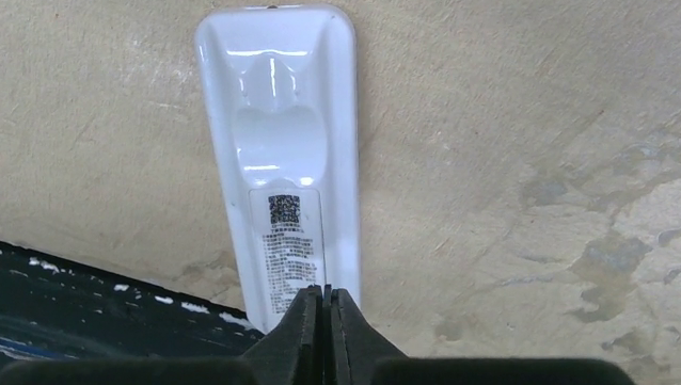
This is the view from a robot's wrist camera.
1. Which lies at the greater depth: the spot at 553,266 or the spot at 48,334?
spot at 48,334
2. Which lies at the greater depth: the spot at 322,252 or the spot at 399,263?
spot at 399,263
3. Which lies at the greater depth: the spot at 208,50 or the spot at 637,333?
spot at 637,333
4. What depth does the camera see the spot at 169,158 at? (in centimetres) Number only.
17.8
